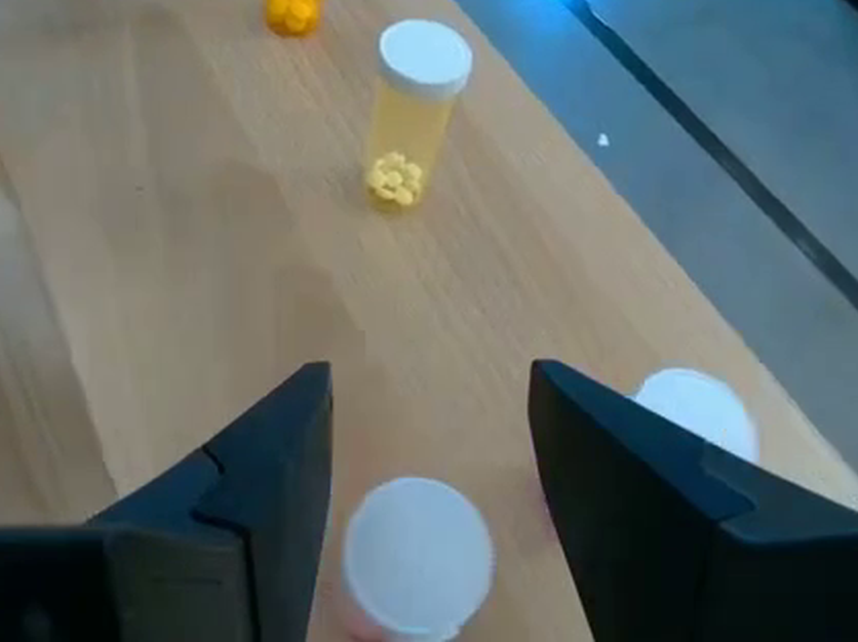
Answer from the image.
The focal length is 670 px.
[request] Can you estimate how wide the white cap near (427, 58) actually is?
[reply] 0.026 meters
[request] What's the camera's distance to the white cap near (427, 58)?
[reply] 0.184 meters
